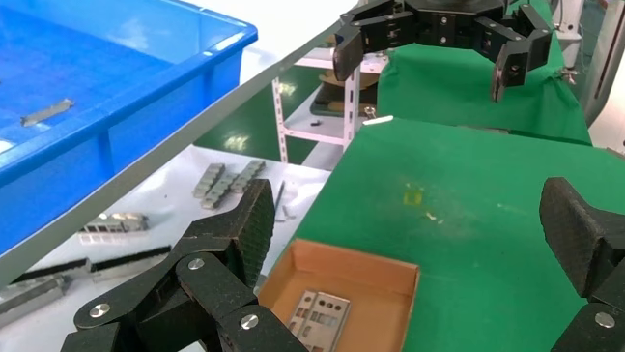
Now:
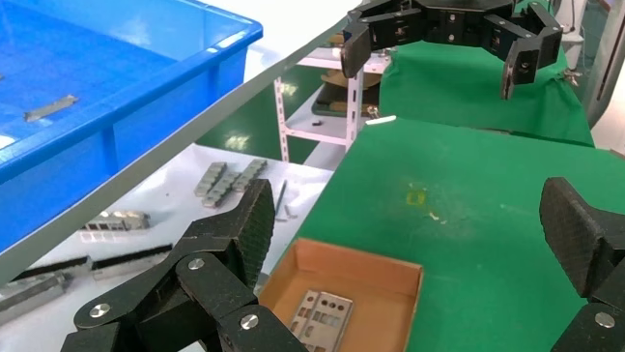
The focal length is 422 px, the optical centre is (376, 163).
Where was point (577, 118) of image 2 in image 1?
[574, 116]
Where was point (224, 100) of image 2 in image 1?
[220, 102]
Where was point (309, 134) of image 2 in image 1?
[308, 135]
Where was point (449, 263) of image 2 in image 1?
[446, 262]
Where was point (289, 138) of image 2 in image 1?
[287, 139]
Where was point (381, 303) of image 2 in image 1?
[378, 302]
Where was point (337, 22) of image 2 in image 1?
[332, 25]
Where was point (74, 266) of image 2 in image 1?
[73, 268]
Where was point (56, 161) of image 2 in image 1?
[52, 165]
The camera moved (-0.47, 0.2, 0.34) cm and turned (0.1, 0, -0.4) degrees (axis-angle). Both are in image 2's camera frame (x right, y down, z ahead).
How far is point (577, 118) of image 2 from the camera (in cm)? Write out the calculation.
In image 1: (574, 116)
Lens distortion: small
With the camera's turn undone = (574, 116) rotated by (-0.1, 0, 0.4) degrees = (574, 118)
Shift in x = 574 − 577 = -3 px, too small to triangulate
Depth ≈ 134.7 cm
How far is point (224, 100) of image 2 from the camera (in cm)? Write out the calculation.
In image 1: (220, 102)
Lens distortion: small
With the camera's turn undone = (220, 102) rotated by (-0.1, 0, 0.4) degrees = (220, 102)
Shift in x = 220 − 224 = -4 px, too small to triangulate
Depth ≈ 41.5 cm
